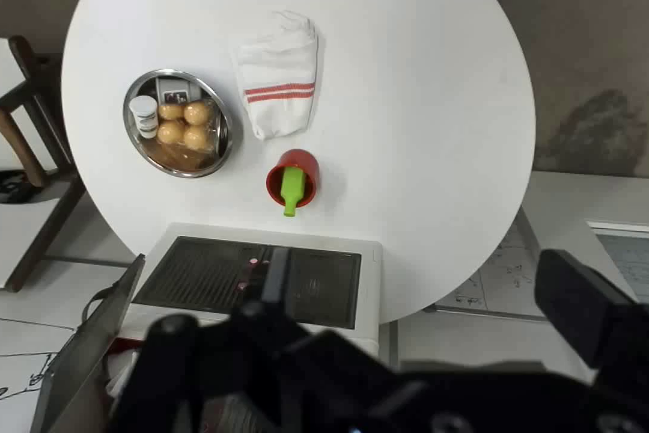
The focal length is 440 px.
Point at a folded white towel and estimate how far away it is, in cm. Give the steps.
Position in the image: (282, 66)
Opposite edges: (237, 82), (318, 65)
Size in the image = √((318 − 237)² + (82 − 65)²) = 83 px
Physical size ≈ 14.5 cm
Distance = focal length × physical size / size in the image = 440 × 14.5 / 83 = 76.9 cm
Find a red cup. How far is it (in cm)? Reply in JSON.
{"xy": [299, 157], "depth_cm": 78.7}
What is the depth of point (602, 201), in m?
1.418
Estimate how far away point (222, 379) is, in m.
0.111
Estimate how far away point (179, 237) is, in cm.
91.8
